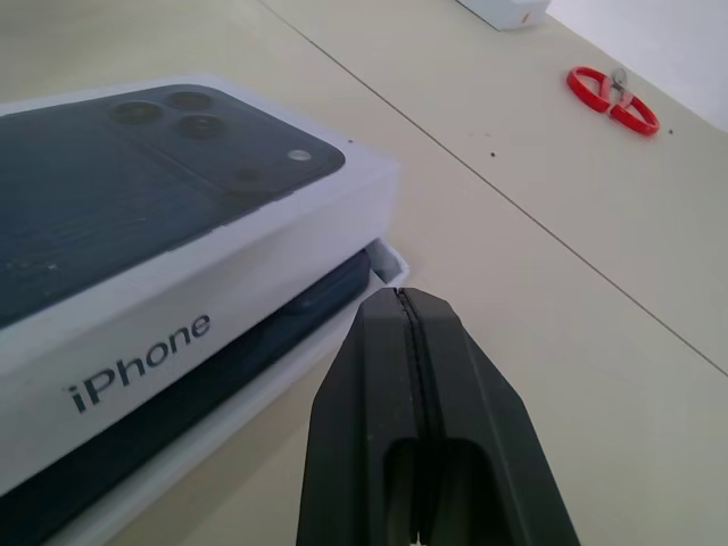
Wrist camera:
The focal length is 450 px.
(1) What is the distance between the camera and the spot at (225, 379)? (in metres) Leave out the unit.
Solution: 0.111
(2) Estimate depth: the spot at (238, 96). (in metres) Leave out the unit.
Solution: 0.168
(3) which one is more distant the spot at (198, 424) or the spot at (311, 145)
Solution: spot at (311, 145)
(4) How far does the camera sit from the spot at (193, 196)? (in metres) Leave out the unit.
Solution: 0.115
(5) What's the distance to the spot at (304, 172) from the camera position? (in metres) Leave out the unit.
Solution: 0.132
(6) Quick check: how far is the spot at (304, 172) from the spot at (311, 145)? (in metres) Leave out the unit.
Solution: 0.016
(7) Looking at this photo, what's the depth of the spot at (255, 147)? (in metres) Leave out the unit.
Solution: 0.137
